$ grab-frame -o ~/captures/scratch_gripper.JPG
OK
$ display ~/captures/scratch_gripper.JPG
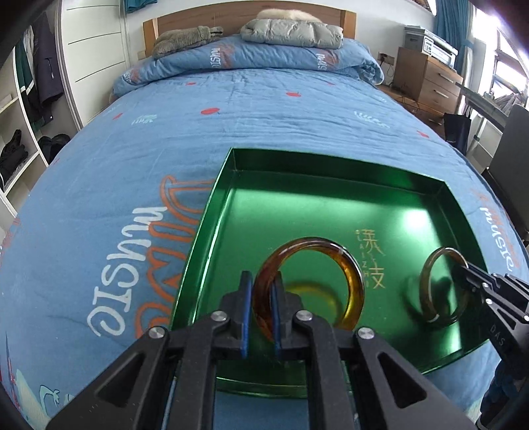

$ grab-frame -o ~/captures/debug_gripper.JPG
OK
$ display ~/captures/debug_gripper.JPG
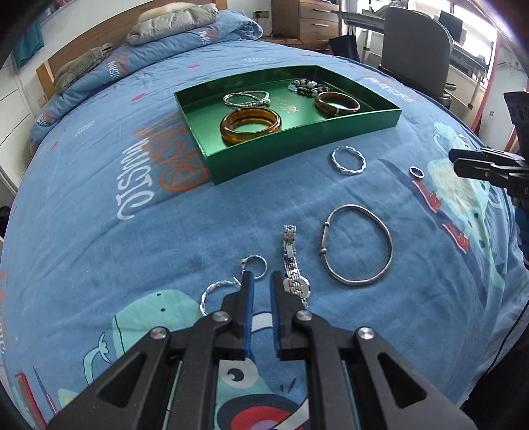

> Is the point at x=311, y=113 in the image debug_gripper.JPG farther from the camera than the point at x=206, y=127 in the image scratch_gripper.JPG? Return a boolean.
false
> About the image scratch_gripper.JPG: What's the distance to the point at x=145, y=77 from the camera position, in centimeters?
75.0 cm
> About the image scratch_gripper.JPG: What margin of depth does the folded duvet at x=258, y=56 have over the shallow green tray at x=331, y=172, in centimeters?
53.6 cm
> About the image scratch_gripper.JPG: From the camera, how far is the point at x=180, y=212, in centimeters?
19.8 cm
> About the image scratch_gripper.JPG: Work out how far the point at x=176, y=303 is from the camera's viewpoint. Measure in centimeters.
10.8 cm
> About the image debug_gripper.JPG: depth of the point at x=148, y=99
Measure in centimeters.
36.0 cm
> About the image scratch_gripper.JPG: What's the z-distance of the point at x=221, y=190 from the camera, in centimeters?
19.5 cm
